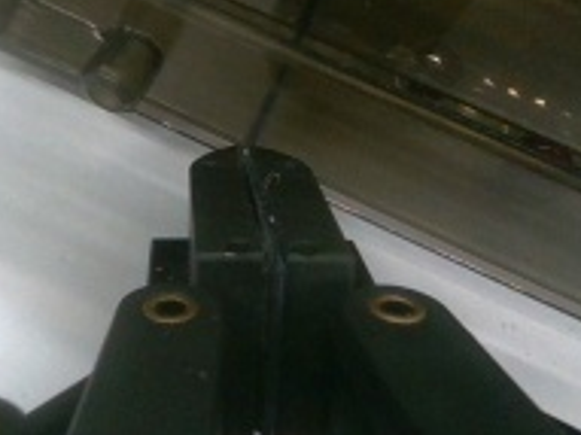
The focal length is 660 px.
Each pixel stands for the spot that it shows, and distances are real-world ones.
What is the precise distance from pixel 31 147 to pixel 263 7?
0.050 meters

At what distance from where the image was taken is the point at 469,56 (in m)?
0.084

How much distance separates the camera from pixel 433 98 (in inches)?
3.62

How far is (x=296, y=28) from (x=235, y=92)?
0.019 metres

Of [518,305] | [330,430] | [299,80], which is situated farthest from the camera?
[518,305]

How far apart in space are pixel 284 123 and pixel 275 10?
0.023 metres

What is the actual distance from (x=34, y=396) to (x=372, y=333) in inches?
2.37

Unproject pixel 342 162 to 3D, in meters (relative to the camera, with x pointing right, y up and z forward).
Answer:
(0.008, 0.009, 0.112)

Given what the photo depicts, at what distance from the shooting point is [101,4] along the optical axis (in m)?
0.097

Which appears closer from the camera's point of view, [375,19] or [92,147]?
[375,19]

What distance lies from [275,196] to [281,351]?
1.9 centimetres

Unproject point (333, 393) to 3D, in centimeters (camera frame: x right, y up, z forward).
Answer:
(0.4, -1.8, 7.3)

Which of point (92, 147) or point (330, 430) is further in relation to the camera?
point (92, 147)

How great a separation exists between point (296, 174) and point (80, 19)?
4.5 centimetres

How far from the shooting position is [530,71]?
8.3cm

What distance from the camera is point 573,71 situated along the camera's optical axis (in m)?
0.081

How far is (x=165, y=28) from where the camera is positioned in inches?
3.84

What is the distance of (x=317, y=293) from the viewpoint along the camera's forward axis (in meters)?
0.068

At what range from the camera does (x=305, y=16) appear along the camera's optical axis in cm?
8.7

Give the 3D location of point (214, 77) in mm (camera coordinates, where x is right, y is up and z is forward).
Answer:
(-12, 22, 103)

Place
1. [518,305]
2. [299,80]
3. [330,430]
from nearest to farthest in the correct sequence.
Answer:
[330,430] → [299,80] → [518,305]

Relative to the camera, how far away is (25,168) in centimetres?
10.9

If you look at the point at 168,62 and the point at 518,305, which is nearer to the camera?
the point at 168,62
